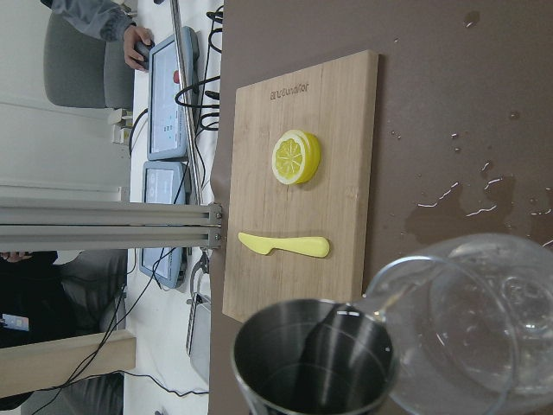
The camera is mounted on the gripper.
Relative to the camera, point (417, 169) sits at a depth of 371mm.
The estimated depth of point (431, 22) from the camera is 364mm.
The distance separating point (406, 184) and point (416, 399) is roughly 250mm.
